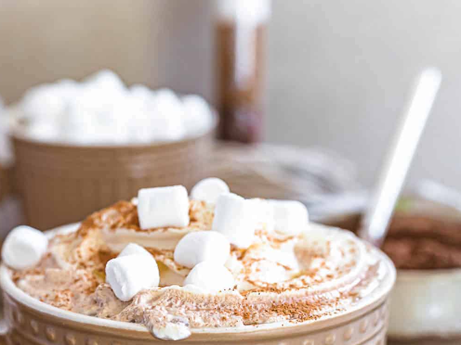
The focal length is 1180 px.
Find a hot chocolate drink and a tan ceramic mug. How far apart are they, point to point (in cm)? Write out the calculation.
Hot chocolate drink: at (206, 290), depth ≈ 33.6 cm
Tan ceramic mug: at (76, 176), depth ≈ 48.0 cm
Difference across the image ≈ 5.3 cm
Depth difference = 48.0 − 33.6 = 14.4 cm
Total distance = √(difference across the image² + depth difference²) = √(5.3² + 14.4²) = 15.3 cm
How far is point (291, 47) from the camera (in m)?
0.698
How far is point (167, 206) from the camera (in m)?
0.354
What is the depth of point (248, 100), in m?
0.667
